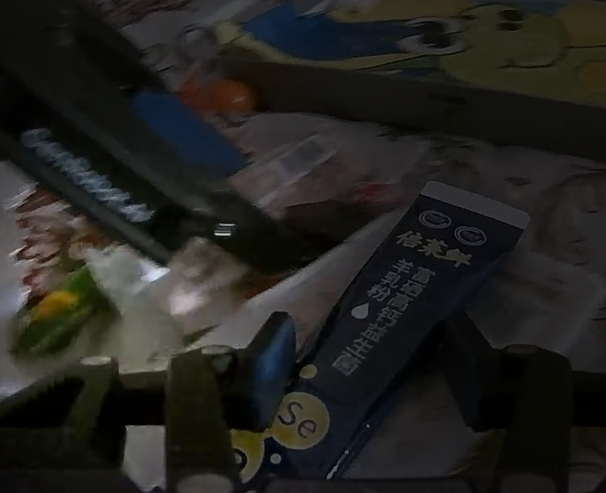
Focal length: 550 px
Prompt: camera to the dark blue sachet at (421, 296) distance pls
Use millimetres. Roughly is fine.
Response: 150 mm

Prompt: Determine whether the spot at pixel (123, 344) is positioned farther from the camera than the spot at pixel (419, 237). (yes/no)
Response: yes

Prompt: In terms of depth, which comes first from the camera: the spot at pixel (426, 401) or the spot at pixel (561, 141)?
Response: the spot at pixel (426, 401)

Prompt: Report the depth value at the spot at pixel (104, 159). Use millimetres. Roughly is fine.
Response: 113 mm

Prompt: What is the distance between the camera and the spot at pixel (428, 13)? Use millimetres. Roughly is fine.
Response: 461 mm

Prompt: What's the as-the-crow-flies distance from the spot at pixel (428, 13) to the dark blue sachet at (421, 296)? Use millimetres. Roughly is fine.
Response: 392 mm

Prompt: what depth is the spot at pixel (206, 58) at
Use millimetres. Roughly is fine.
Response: 417 mm

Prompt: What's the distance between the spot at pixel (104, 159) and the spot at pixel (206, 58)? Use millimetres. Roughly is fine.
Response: 333 mm

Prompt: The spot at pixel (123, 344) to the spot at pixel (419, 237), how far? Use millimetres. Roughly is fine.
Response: 120 mm

